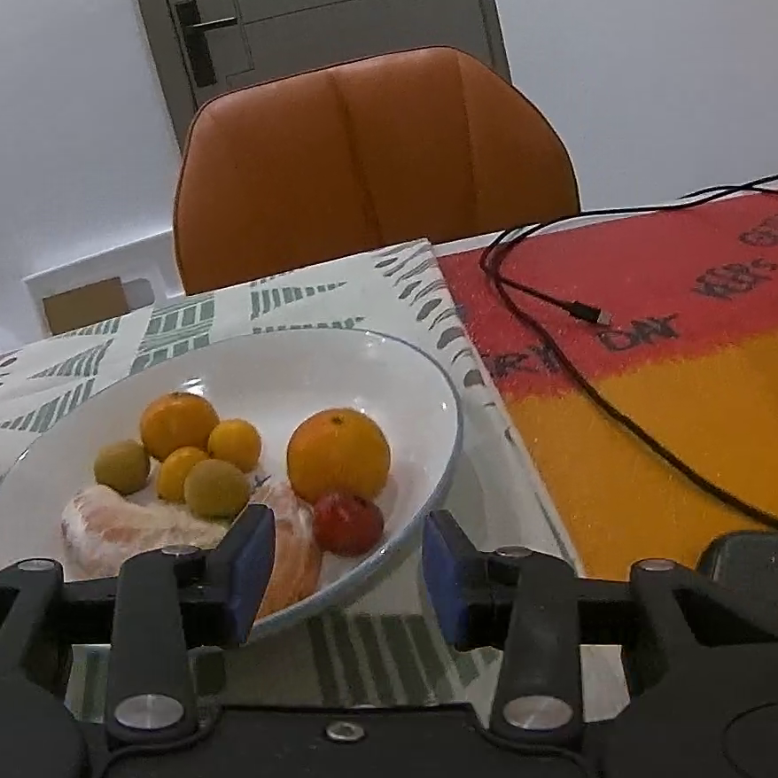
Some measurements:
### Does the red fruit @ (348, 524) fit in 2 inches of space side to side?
yes

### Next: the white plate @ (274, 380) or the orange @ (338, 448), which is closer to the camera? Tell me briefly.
The closer one is the orange.

